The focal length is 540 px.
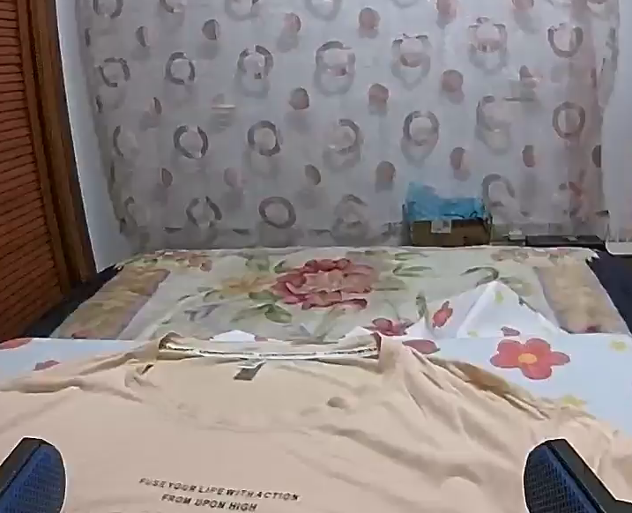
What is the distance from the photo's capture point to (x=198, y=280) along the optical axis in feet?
4.557

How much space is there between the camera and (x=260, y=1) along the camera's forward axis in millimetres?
1979

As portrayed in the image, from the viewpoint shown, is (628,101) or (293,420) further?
(628,101)

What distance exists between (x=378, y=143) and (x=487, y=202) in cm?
49.0

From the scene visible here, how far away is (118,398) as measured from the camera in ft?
1.335

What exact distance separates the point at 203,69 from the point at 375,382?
6.419 feet

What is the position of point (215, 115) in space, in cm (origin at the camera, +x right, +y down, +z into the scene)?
(-40.5, -58.0, 214.0)

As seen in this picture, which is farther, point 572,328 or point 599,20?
point 599,20

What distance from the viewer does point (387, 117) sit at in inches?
81.21

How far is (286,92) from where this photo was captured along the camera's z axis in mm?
2081

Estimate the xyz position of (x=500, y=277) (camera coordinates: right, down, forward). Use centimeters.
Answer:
(45.5, 4.7, 128.8)

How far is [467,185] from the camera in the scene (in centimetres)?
208.2

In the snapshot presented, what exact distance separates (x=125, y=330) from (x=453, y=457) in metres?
0.942

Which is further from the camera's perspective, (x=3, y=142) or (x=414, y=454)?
(x=3, y=142)

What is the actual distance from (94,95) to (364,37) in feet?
3.853

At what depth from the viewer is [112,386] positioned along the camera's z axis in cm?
42.3

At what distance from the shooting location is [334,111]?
2082mm

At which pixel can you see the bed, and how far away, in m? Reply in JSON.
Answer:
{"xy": [607, 383], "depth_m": 0.370}
